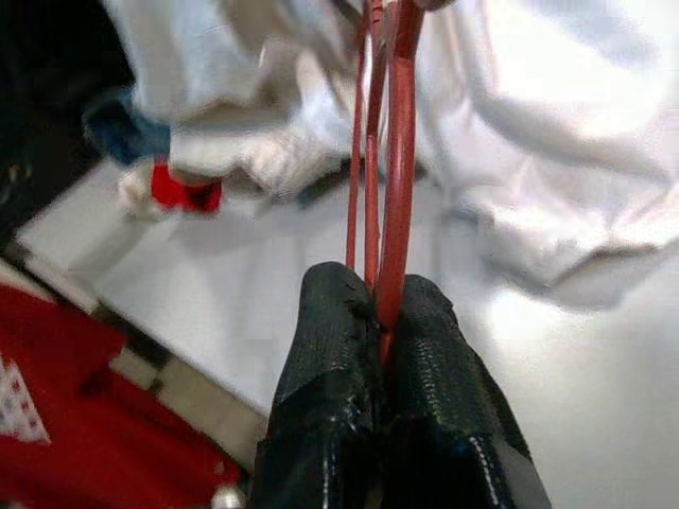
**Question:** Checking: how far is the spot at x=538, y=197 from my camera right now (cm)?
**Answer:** approximately 18.1 cm

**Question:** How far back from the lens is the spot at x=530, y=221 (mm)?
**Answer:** approximately 177 mm

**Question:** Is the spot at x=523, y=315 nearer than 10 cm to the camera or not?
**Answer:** no

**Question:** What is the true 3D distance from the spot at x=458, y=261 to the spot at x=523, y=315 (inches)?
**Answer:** approximately 1.6 in

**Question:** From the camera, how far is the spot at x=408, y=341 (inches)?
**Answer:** approximately 2.7 in

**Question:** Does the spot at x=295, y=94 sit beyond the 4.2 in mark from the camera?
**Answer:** yes

